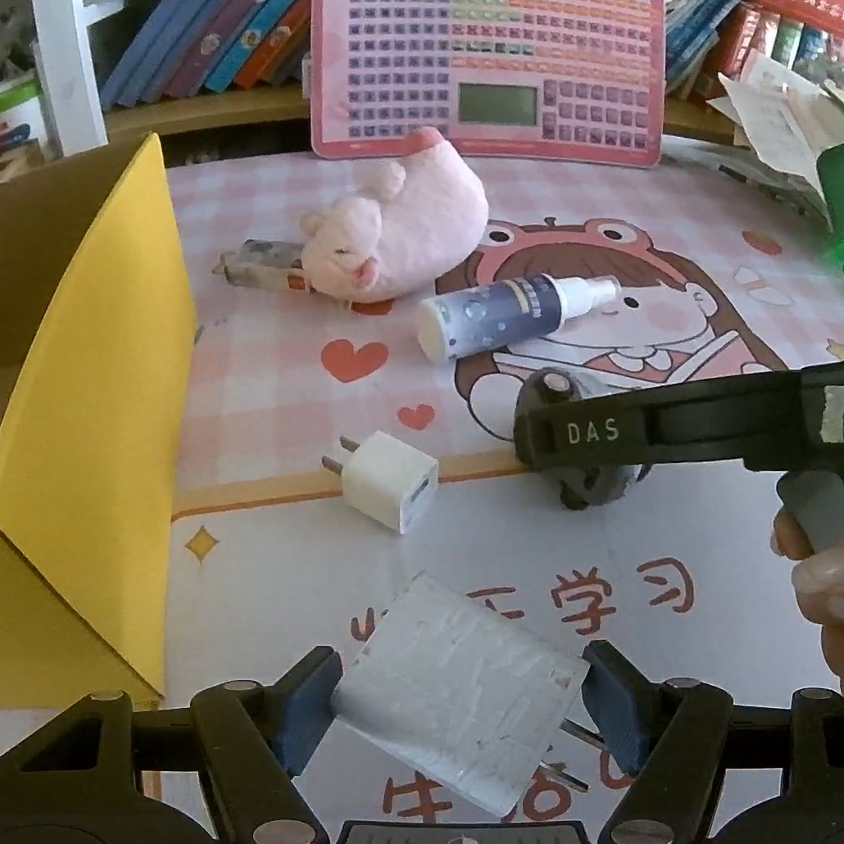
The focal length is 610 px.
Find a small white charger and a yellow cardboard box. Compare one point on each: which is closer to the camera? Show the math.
Small white charger: pixel (388, 480), depth: about 22.9 cm
Yellow cardboard box: pixel (24, 325), depth: about 26.6 cm
Compare the depths: 22.9 < 26.6
Closer to the camera: small white charger
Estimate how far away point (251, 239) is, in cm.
34.0
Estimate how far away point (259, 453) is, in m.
0.263
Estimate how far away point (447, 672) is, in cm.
12.7
